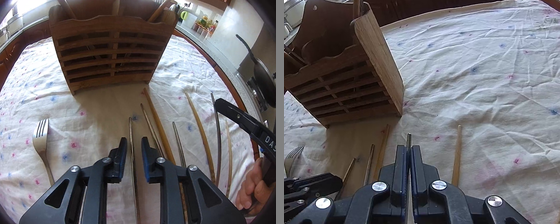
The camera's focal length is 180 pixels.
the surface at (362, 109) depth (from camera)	23.8 centimetres
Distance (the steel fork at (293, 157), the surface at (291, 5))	176.7 centimetres
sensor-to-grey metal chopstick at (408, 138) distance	21.5 centimetres
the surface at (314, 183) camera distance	15.3 centimetres
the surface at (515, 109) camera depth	19.7 centimetres
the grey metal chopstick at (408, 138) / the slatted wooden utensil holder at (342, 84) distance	10.3 centimetres
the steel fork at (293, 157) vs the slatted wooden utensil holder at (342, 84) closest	The slatted wooden utensil holder
